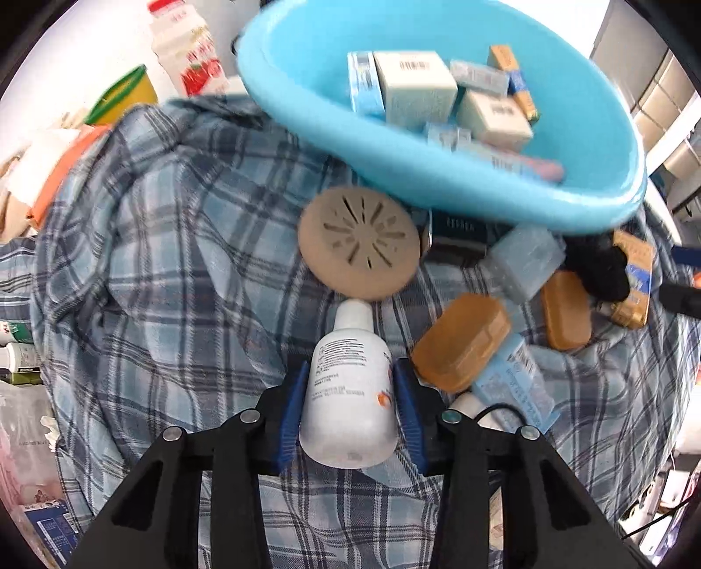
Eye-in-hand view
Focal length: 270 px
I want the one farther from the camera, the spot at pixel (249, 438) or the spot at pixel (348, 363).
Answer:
spot at pixel (348, 363)
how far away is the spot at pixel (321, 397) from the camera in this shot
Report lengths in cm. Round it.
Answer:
9
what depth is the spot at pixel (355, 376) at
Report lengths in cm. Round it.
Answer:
10
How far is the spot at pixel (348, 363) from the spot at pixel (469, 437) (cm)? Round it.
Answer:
5
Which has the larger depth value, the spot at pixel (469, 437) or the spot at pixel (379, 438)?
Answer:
spot at pixel (379, 438)
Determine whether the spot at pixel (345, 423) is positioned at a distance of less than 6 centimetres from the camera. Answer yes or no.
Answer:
no
